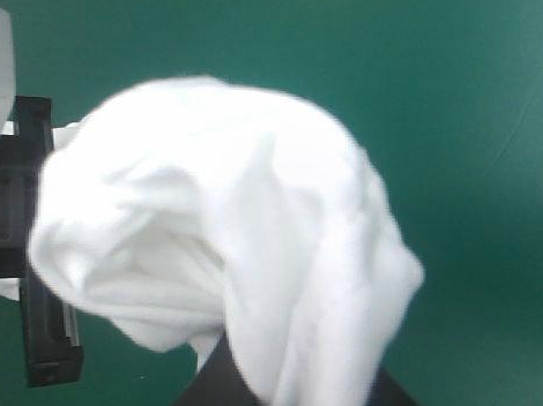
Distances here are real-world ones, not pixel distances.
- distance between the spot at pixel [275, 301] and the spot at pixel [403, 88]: 18.6 centimeters
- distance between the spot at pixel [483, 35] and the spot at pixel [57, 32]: 29.0 centimeters
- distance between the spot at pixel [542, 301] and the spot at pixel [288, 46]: 16.5 centimeters
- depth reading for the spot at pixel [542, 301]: 21.8 centimeters
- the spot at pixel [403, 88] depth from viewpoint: 25.1 centimeters
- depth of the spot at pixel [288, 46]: 28.7 centimeters
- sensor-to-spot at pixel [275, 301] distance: 8.7 centimeters
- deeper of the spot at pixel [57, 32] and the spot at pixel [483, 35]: the spot at pixel [57, 32]
